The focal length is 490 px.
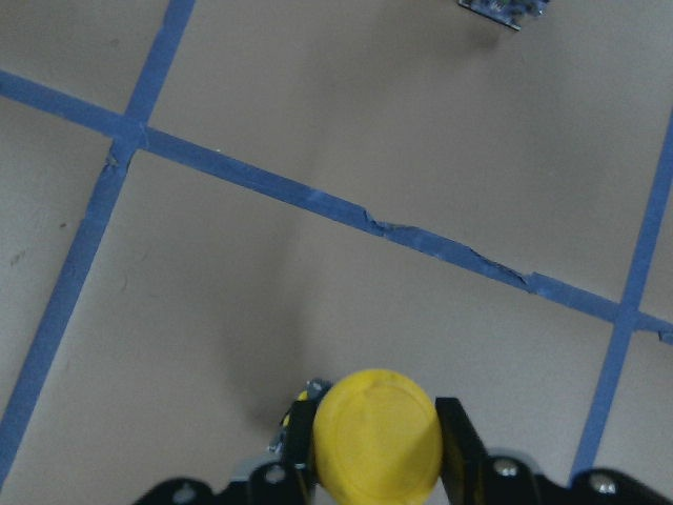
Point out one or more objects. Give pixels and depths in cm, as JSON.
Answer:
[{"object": "cap", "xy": [376, 448], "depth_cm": 13.6}]

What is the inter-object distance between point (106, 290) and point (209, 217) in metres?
0.051

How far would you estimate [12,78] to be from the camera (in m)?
0.195

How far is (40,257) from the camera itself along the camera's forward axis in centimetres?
19.5

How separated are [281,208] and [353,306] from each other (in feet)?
0.171

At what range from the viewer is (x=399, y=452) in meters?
0.136

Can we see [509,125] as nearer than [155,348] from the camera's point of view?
No

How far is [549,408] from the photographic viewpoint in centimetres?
22.1

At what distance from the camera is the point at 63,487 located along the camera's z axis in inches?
7.68

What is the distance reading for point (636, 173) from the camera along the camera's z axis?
0.751 ft

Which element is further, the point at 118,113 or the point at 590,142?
the point at 590,142

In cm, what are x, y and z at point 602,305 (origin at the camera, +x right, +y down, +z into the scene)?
(12.2, 2.4, 22.5)

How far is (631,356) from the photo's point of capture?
0.226 metres

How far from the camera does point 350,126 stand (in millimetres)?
213

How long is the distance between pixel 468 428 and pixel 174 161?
151 mm

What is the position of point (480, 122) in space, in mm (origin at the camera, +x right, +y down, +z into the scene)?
(64, -59, 220)

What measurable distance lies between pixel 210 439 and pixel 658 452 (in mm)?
204
